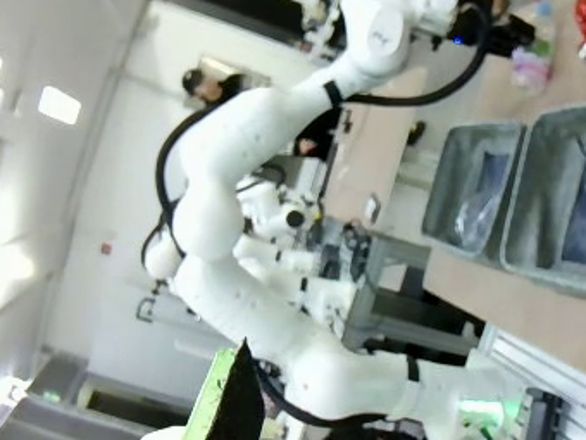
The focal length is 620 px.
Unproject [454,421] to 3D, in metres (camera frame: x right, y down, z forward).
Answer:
(0.277, 0.362, 1.066)

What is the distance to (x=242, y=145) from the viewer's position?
3.187 ft

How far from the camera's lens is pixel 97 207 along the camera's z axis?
584.5 centimetres

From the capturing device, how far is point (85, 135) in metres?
5.365

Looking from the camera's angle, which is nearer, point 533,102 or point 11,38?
point 533,102

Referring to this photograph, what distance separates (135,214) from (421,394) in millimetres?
5118

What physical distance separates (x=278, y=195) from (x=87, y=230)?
415.9cm

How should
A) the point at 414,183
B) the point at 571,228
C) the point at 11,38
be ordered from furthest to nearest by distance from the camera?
1. the point at 11,38
2. the point at 414,183
3. the point at 571,228

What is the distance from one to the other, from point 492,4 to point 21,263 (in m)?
3.897

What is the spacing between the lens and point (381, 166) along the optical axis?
84.32 inches

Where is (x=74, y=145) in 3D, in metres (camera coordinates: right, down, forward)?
(-1.829, -0.590, 5.073)

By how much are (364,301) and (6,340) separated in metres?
3.410

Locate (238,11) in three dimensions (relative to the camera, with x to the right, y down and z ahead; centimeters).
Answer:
(-57.5, -204.1, 604.6)

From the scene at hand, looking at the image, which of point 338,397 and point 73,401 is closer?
point 338,397

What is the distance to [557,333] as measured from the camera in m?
0.776

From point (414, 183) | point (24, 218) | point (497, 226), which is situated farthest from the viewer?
point (24, 218)

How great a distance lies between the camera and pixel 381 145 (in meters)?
2.195

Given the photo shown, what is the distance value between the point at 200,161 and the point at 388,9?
1.238 ft

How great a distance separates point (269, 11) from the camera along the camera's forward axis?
6.055 m

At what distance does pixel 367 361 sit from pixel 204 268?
1.052 ft

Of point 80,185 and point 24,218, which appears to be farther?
point 80,185

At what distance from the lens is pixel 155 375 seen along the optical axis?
5.817 metres

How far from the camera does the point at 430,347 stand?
7.363 ft
